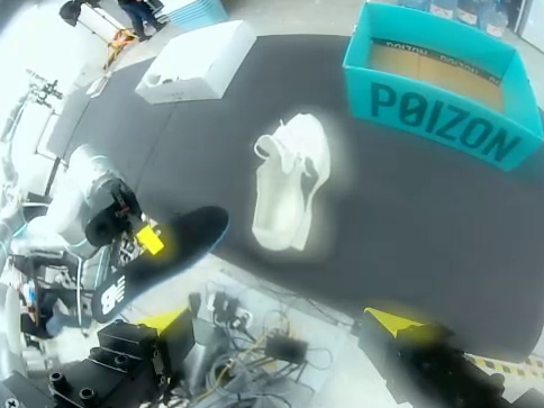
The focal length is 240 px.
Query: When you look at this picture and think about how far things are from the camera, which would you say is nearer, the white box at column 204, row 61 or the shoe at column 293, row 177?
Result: The shoe.
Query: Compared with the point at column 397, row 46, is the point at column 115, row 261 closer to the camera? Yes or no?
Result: No.
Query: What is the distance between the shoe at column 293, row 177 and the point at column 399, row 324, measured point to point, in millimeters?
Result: Around 325 mm.
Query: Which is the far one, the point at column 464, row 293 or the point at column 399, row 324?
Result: The point at column 464, row 293.
